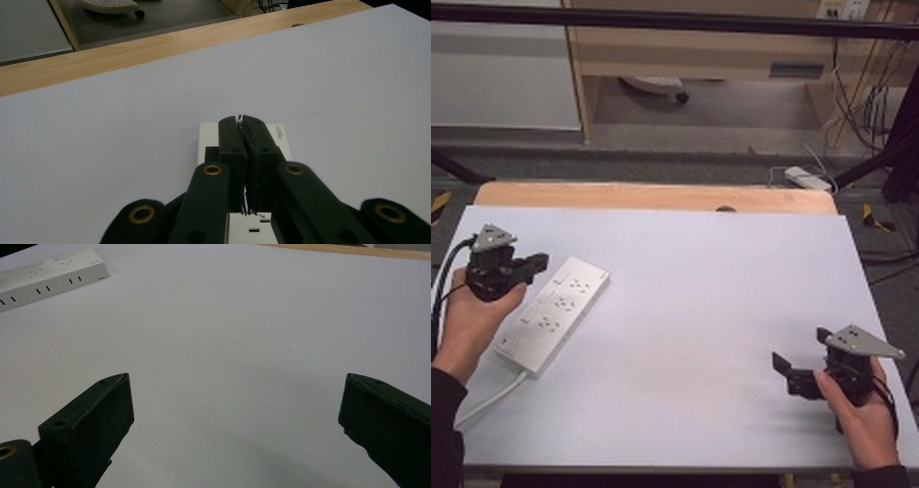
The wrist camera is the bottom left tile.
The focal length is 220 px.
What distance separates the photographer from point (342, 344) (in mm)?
195

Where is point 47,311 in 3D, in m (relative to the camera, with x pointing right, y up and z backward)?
(-0.219, 0.072, -0.288)

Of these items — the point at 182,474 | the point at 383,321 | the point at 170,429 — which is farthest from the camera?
the point at 383,321

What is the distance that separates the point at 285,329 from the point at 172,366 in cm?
11.4

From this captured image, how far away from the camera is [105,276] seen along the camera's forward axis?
1.113ft

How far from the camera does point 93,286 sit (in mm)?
326

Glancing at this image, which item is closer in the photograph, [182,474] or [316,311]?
[182,474]

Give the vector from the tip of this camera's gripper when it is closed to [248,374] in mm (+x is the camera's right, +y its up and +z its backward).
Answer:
(19, 2, -69)

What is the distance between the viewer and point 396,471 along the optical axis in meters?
0.07

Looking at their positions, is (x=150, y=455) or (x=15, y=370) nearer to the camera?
(x=150, y=455)

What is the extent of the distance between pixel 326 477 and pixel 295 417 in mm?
40

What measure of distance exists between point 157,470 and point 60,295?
0.31m

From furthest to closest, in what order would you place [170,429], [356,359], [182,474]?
1. [356,359]
2. [170,429]
3. [182,474]

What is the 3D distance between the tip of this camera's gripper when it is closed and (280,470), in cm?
6.3

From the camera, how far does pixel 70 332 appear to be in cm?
24.8

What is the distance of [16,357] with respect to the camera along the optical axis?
228 mm

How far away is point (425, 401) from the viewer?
0.491 ft

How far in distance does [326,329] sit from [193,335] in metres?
0.13

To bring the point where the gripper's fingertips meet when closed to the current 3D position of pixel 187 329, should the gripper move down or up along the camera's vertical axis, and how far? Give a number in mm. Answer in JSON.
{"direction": "up", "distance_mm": 47}

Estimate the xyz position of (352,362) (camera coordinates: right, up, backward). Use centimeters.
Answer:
(11.3, 0.3, -18.0)

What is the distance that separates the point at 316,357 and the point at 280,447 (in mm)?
89

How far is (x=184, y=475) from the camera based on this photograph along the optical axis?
0.434 ft

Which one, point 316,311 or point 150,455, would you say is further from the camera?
point 316,311

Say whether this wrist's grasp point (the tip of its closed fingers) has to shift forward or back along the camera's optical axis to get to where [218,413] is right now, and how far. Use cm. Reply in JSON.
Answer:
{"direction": "forward", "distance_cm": 4.7}

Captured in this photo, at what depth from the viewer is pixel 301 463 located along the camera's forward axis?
0.427ft

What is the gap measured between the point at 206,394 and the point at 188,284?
190mm

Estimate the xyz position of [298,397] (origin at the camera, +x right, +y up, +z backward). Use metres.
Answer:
(0.061, -0.023, -0.162)
